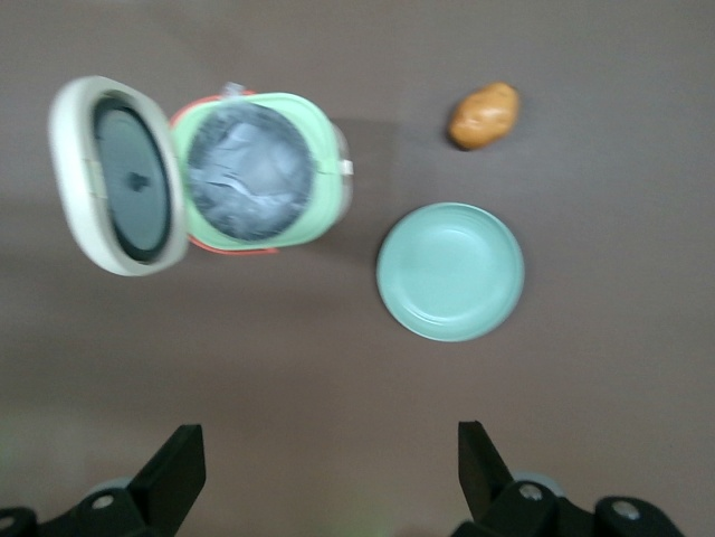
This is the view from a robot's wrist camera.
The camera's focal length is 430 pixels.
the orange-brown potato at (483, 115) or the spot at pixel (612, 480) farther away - the spot at pixel (612, 480)
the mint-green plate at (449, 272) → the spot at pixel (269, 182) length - 298 mm
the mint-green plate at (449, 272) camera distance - 620 mm
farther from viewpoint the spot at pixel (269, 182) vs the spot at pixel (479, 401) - the spot at pixel (479, 401)
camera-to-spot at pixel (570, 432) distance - 649 mm
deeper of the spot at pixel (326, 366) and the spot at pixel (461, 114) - the spot at pixel (326, 366)
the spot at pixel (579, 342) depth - 622 mm
